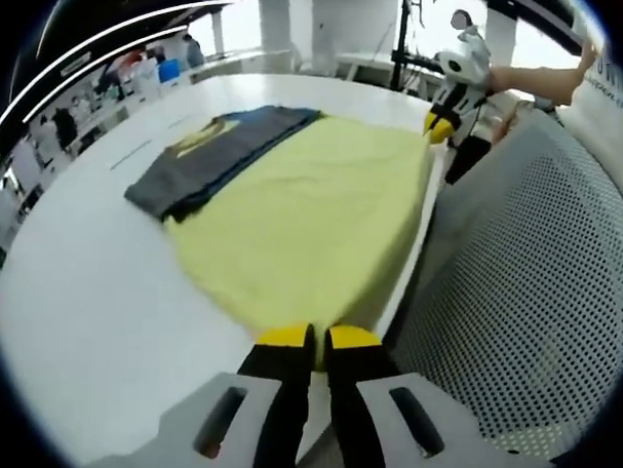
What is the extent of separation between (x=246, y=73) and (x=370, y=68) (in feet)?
5.184

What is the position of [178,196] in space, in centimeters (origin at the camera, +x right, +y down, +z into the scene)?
(-15.9, -4.4, 22.3)

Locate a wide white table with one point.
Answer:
(92, 298)

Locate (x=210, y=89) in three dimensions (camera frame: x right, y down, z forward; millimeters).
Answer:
(-391, -554, 641)

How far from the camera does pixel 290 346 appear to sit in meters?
0.087

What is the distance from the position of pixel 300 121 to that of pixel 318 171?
6.06 inches

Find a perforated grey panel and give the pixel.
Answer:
(532,277)

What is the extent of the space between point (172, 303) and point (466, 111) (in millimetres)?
467

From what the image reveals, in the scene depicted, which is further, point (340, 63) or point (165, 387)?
point (340, 63)

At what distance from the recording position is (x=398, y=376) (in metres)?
0.062

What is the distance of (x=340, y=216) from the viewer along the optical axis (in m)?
0.193

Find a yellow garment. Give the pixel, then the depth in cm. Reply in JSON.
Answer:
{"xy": [307, 226], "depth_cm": 18.7}

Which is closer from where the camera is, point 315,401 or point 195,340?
point 315,401

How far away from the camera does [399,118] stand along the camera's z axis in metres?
0.382

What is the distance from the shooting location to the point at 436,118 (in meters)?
0.280

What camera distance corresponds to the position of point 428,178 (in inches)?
9.73

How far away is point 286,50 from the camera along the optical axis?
7.825 feet

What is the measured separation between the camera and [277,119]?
0.346 metres

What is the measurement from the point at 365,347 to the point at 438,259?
4.80 inches
